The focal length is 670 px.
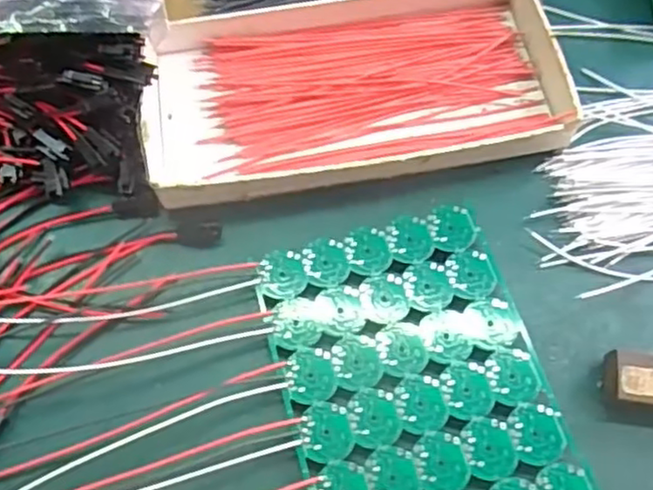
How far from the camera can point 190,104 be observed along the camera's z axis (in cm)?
31.6

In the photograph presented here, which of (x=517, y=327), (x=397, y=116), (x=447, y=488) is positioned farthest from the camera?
(x=397, y=116)

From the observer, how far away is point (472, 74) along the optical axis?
31.5 cm

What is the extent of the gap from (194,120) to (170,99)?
0.017 meters

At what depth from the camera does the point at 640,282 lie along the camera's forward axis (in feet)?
0.901

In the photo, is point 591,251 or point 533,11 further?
point 533,11

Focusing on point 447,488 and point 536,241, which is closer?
point 447,488

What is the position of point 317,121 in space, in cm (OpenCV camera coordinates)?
(-0.4, -5.7, 30.8)

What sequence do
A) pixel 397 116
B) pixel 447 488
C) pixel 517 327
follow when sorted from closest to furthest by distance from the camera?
pixel 447 488 → pixel 517 327 → pixel 397 116

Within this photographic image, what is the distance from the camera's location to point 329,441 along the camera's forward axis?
249mm

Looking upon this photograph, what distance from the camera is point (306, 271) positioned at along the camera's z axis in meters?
0.277

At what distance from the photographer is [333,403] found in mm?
255

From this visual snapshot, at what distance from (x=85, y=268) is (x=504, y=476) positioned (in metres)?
0.188

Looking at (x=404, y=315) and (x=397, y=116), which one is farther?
(x=397, y=116)

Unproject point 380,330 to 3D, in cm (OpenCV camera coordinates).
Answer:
(2.1, 3.4, 26.6)

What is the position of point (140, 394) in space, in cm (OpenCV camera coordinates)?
(-7.5, 6.1, 27.1)

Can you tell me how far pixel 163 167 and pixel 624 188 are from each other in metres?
0.203

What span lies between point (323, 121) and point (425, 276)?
88 millimetres

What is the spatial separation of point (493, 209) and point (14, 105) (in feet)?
0.687

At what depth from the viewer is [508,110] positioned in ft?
1.024

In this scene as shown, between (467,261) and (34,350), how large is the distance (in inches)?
7.12

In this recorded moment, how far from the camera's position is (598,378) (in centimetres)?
26.5

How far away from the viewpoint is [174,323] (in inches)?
11.03
